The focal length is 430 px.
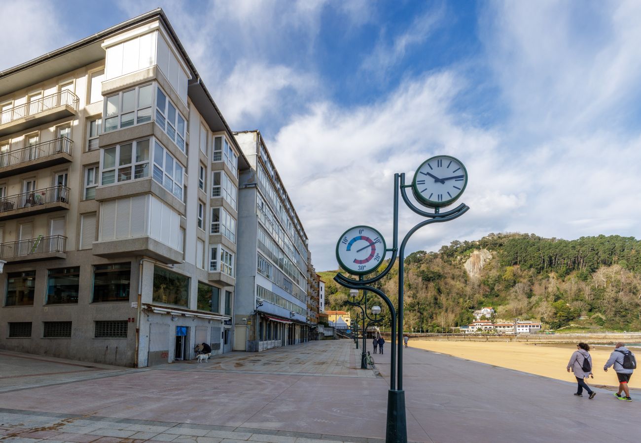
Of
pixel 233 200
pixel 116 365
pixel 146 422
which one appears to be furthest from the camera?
pixel 233 200

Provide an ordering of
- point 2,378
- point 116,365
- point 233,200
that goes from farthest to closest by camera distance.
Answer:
point 233,200
point 116,365
point 2,378

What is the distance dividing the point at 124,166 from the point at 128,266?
16.0 feet

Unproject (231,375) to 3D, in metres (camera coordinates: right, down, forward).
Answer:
(-3.48, 6.08, 17.09)

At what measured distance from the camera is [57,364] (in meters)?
18.8

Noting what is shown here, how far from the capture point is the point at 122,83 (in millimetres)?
22125

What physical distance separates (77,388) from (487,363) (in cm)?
2504

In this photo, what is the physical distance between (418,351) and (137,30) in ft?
120

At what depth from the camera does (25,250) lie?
2445cm

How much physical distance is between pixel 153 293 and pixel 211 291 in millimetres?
9577

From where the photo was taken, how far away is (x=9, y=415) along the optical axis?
8.00m

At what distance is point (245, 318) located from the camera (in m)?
37.3

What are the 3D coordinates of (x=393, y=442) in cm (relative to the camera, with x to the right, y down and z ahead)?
(98, 297, 582)

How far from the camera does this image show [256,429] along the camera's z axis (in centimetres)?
754

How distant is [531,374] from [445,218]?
17.1 meters

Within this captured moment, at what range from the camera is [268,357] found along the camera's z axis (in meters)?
29.8

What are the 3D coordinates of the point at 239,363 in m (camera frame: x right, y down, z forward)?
(-4.43, 7.77, 23.72)

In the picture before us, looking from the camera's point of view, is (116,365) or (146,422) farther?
(116,365)

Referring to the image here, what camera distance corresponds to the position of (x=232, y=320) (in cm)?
3681

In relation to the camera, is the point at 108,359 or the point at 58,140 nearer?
the point at 108,359

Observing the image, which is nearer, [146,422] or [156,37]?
[146,422]

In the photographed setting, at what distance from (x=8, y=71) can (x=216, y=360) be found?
20832 mm

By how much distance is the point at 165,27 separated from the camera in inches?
898
